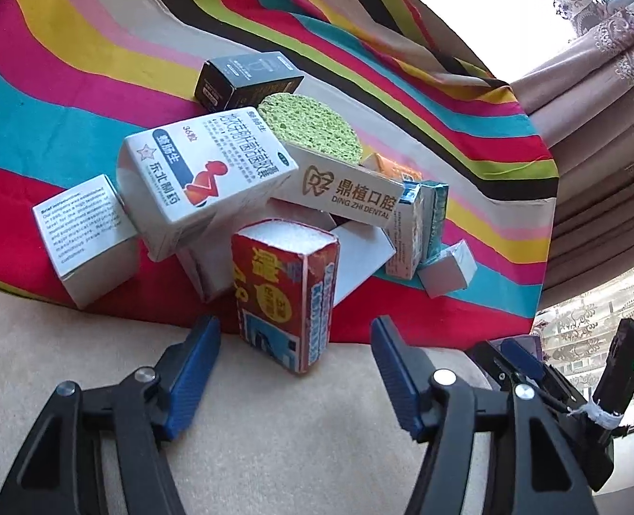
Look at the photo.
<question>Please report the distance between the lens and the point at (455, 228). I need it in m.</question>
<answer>That's 0.356m.</answer>
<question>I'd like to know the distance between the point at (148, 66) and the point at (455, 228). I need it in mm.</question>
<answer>About 391mm, straight-line.</answer>
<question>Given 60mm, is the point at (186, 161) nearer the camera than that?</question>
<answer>no</answer>
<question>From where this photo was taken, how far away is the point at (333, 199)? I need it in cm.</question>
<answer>Roughly 16.0cm.</answer>
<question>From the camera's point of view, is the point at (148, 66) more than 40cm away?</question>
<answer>no</answer>
